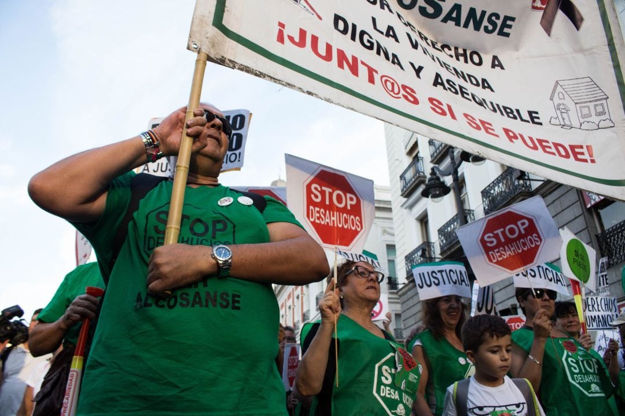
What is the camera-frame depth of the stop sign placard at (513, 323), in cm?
786.3
